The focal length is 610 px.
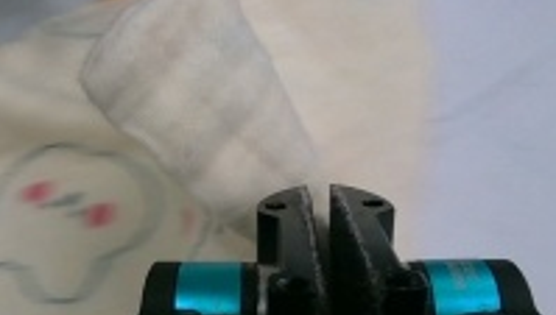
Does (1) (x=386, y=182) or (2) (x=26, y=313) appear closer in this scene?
(2) (x=26, y=313)

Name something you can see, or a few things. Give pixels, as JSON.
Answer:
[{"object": "cloth", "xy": [196, 93]}]

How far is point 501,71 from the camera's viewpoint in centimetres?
21.6

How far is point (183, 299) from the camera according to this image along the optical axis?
0.079m

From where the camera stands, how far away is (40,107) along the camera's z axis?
19.6cm

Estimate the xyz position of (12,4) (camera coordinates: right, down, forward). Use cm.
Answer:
(-10.1, -5.8, 23.4)

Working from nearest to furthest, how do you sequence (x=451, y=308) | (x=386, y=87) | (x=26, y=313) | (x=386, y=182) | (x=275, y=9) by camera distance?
(x=451, y=308) → (x=26, y=313) → (x=386, y=182) → (x=386, y=87) → (x=275, y=9)

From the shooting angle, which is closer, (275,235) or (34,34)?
(275,235)

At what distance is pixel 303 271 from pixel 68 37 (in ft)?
0.563

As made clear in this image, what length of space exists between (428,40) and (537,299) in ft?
0.344

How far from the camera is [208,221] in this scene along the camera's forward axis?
172 millimetres

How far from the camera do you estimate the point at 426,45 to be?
8.82 inches

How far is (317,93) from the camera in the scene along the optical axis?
0.676 feet

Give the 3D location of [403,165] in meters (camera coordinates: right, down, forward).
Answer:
(0.038, 0.003, 0.188)

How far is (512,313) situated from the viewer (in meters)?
0.077

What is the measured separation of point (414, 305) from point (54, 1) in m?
0.206

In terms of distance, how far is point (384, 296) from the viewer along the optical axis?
0.074m

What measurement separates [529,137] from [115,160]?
13.0 centimetres
